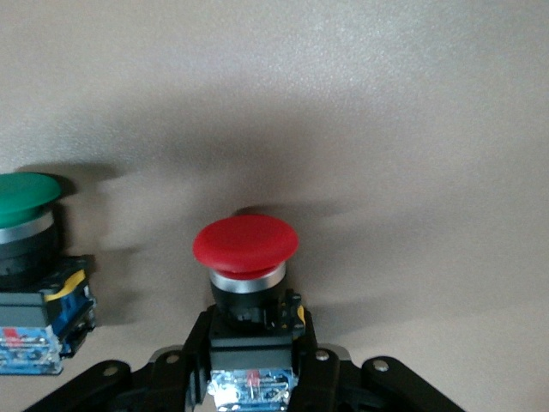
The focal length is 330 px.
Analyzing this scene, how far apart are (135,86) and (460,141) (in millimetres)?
131

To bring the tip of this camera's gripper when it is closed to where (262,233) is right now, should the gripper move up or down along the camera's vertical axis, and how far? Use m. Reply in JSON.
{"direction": "up", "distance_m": 0.050}

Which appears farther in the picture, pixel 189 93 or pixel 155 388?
pixel 189 93

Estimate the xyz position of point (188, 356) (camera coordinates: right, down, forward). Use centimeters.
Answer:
(-3.2, 5.4, 11.9)

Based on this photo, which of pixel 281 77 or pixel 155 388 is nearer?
pixel 155 388

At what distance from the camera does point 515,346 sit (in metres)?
0.16

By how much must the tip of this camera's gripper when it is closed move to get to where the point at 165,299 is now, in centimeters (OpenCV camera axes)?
(-4.2, -1.6, -0.6)

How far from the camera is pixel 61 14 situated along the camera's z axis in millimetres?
122

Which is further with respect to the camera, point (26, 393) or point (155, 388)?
point (26, 393)

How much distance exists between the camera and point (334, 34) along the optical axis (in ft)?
0.40

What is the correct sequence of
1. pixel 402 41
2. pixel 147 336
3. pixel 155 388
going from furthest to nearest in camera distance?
pixel 147 336 > pixel 402 41 > pixel 155 388

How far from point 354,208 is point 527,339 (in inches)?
4.37

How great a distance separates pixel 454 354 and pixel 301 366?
0.09m

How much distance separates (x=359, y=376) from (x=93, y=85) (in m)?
0.15

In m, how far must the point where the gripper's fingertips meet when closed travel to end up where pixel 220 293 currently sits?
0.05

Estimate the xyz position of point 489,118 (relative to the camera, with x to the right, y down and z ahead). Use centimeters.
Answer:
(8.4, -3.5, 13.0)

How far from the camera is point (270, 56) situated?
0.409 feet

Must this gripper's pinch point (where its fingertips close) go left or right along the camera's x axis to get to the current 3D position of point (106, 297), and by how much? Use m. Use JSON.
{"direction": "left", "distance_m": 0.071}

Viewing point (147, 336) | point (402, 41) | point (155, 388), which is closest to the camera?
point (155, 388)

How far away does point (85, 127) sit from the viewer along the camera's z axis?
134mm

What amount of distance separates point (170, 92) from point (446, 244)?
5.24 inches

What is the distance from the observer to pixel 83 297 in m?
0.15

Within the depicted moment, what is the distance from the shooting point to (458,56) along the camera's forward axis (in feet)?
0.40

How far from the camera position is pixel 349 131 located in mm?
133

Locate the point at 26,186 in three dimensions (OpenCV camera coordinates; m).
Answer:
(-0.096, -0.008, 0.127)

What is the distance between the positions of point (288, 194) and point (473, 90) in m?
0.08

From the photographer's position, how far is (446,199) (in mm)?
140
